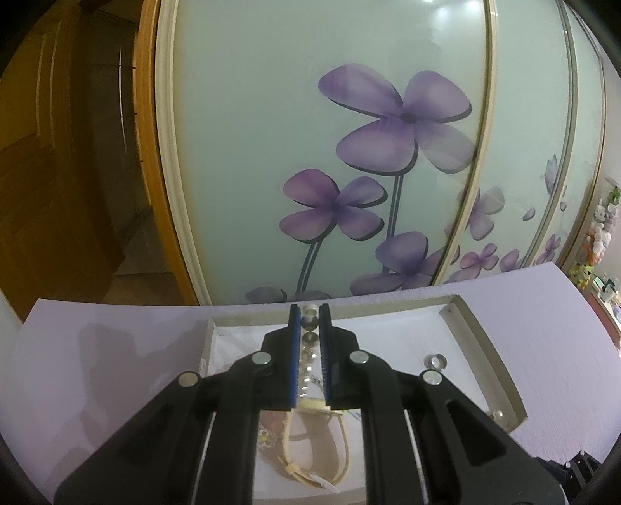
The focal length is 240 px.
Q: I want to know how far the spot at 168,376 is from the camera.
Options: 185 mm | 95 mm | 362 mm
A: 185 mm
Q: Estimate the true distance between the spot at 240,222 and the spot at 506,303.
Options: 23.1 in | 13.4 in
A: 23.1 in
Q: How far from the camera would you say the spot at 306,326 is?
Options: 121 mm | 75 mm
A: 121 mm
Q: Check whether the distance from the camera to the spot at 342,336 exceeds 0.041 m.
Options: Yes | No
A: Yes
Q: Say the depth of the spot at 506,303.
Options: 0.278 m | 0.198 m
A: 0.278 m
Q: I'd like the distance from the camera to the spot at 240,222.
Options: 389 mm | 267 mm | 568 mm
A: 568 mm
